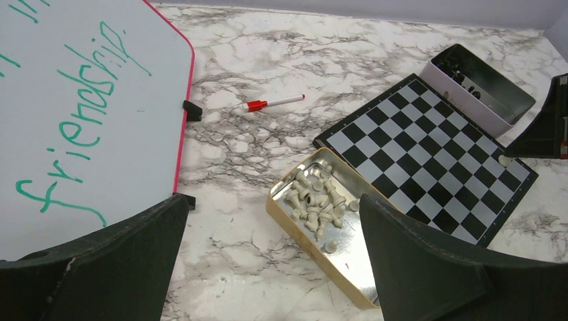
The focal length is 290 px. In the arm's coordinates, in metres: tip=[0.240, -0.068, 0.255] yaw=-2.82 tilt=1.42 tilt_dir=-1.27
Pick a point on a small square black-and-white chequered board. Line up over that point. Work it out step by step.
Small square black-and-white chequered board: at (412, 145)
Going straight down, the gripper lands at: (250, 281)
Error right in the picture ≈ 0.254 m
Error up in the picture ≈ 0.215 m
Picture right, in the arm's axes = (cos(yaw), sin(yaw)) = (cos(-2.82), sin(-2.82)) = (-0.949, -0.316)
Picture up, in the arm's axes = (-sin(yaw), cos(yaw)) = (0.316, -0.949)
Move = error right × picture right + error up × picture up = 0.254 × (-0.949, -0.316) + 0.215 × (0.316, -0.949) = (-0.173, -0.284) m
New position = tip + move = (0.240, -0.068) + (-0.173, -0.284) = (0.067, -0.352) m
Distance to move = √((-0.173)² + (-0.284)²) = 0.333 m
Lined up before the move (within 0.02 m)? 0.333 ≥ 0.02, so no
